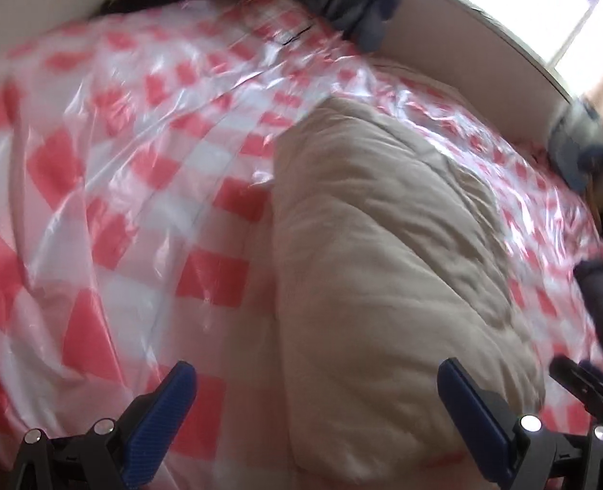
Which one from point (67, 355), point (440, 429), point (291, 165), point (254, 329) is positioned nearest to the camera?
point (440, 429)

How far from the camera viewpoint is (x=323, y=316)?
16.8cm

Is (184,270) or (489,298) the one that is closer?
(489,298)

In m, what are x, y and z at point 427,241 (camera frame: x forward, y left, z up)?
(0.192, -0.087, 0.004)

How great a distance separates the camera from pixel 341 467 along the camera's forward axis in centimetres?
12.5

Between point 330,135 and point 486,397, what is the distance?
24.5cm

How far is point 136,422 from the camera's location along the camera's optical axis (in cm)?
6.7

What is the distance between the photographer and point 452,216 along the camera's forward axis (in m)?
0.213

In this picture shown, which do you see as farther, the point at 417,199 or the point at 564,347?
the point at 564,347

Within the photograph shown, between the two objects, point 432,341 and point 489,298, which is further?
point 489,298

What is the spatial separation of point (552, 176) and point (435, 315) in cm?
122.3

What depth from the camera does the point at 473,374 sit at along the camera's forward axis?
140 mm

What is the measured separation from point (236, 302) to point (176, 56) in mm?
454

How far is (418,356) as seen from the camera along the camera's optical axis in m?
0.143

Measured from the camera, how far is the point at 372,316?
15.7 cm

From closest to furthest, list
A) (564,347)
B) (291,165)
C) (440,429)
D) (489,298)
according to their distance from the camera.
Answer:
(440,429) → (489,298) → (291,165) → (564,347)

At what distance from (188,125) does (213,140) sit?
0.051 metres

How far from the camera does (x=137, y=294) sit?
0.706 ft

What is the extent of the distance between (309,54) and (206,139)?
1.624 ft

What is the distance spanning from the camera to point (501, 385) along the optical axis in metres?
0.142

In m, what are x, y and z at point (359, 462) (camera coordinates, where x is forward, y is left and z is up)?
(0.124, -0.030, -0.114)

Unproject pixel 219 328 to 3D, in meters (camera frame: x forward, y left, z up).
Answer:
(0.227, 0.066, -0.066)

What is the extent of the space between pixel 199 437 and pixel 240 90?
22.63 inches
